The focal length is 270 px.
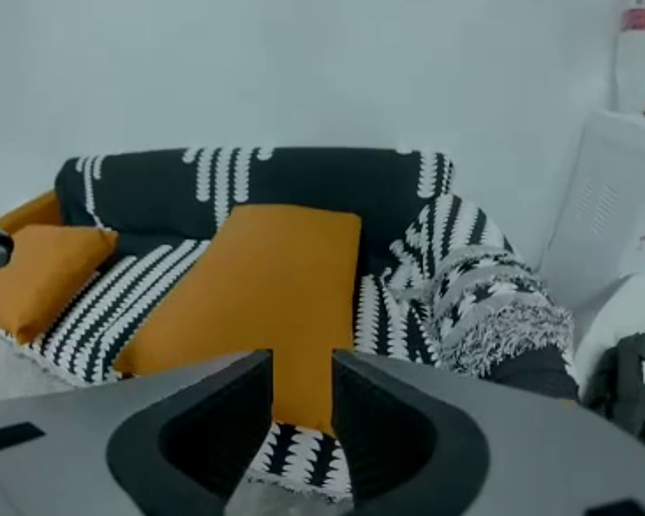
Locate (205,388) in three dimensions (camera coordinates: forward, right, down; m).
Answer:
(0.076, -0.035, 0.042)

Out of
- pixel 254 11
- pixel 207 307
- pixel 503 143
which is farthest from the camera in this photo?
pixel 503 143

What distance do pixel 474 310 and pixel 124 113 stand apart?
44.71 inches

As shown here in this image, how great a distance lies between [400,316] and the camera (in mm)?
559

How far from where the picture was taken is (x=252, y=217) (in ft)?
2.01

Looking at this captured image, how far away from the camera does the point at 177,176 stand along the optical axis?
743 millimetres

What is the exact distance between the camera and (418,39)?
0.51 m

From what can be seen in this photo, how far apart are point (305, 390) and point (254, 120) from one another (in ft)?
2.24

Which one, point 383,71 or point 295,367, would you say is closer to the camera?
point 295,367

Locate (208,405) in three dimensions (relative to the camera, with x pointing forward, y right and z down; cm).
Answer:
(7.0, -3.2, 4.4)

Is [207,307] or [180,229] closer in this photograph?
[207,307]

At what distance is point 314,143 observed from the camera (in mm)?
699

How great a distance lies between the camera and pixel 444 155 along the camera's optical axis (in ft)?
2.16

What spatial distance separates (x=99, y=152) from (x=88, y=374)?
0.87 m

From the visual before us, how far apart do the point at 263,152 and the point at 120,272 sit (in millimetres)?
552

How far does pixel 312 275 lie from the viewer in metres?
0.49

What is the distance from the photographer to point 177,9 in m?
0.50
